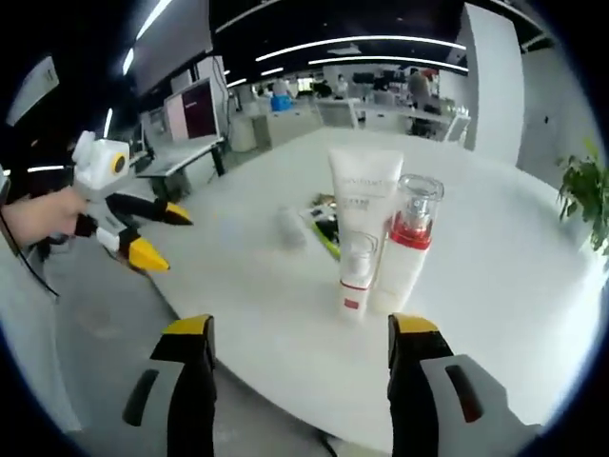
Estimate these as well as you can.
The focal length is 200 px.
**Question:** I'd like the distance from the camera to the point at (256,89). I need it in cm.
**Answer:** 388.8 cm

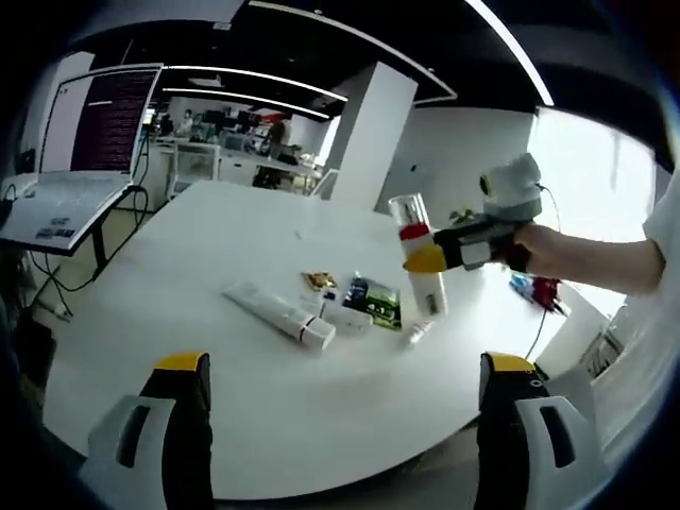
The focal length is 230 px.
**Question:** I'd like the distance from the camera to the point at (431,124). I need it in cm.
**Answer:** 313.5 cm

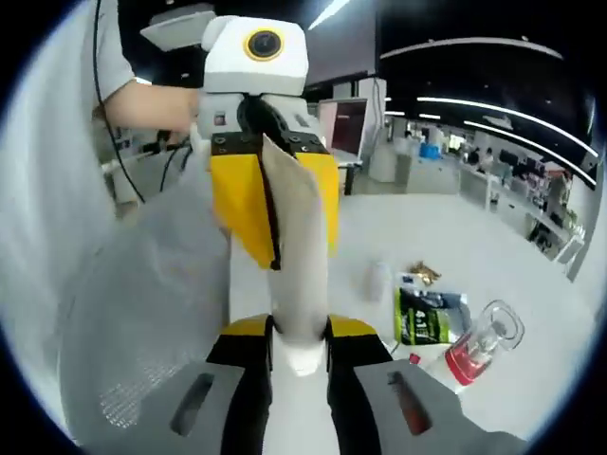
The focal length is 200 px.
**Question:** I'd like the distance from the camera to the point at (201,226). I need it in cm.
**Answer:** 38.5 cm

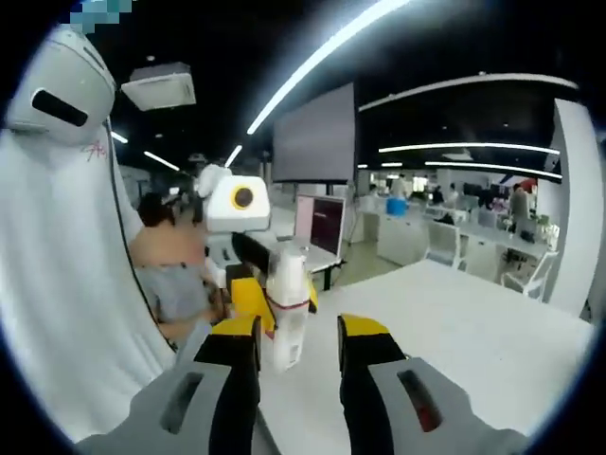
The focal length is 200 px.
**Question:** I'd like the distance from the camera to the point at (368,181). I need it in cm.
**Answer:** 478.1 cm

